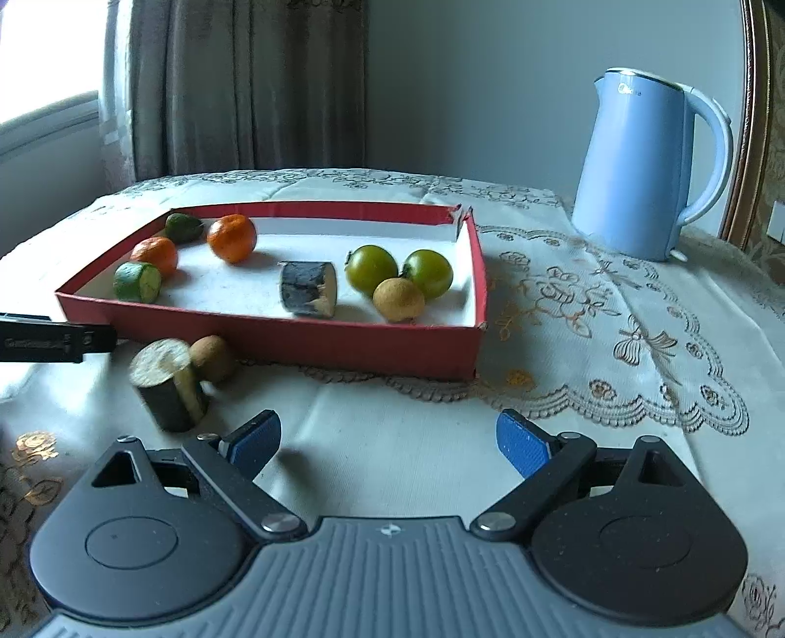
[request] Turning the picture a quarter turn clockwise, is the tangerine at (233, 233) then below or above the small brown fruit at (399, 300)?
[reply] above
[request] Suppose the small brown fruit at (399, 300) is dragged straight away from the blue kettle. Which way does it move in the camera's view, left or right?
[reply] left
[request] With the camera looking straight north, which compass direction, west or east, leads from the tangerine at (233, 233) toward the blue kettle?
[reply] east
